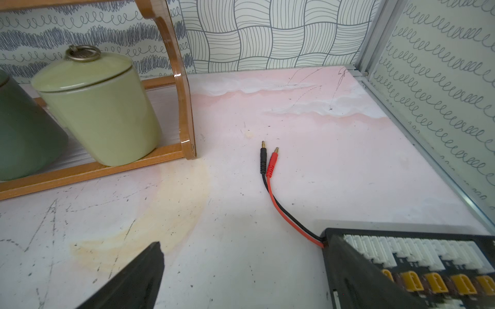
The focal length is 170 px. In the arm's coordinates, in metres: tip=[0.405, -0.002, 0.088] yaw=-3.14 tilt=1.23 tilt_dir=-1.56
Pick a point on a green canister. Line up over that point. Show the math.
Green canister: pixel (90, 88)
Going straight down, the gripper lands at: (247, 278)
Error right in the picture ≈ -0.127 m
Error up in the picture ≈ 0.099 m
Picture right, in the arm's axes = (cos(yaw), sin(yaw)) = (cos(-3.14), sin(-3.14)) = (-1.000, -0.002)
Picture up, in the arm's axes = (-sin(yaw), cos(yaw)) = (0.002, -1.000)
Move = error right · picture right + error up · picture up = -0.127 · (-1.000, -0.002) + 0.099 · (0.002, -1.000) = (0.127, -0.099) m
Target = tip + move = (0.405, -0.002) + (0.127, -0.099) = (0.532, -0.101) m
Distance to move = √(0.127² + (-0.099)²) = 0.161 m
Lined up before the move (within 0.02 m)? 0.161 ≥ 0.02, so no
